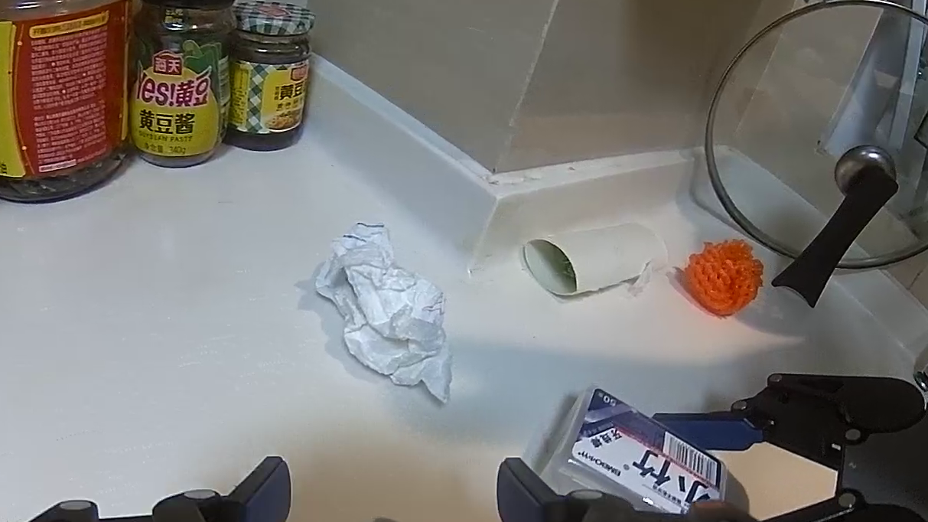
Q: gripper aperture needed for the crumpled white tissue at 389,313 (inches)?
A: 2.0 in
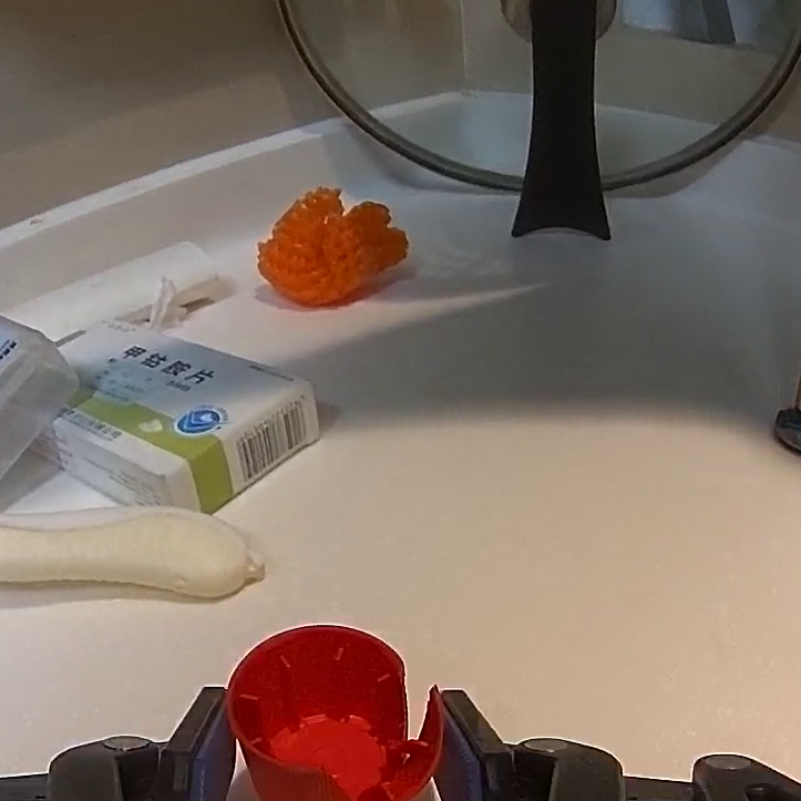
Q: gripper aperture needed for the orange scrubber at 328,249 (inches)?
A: 2.8 in
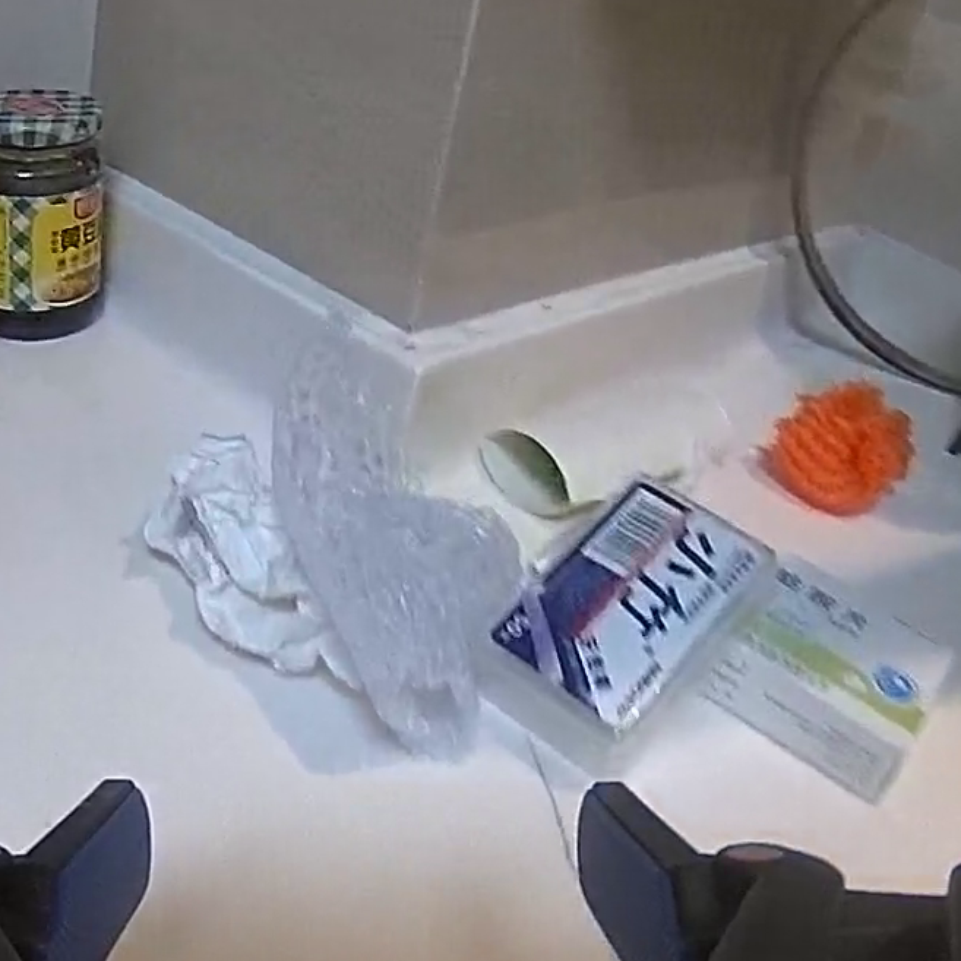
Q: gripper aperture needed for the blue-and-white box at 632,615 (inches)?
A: 2.3 in
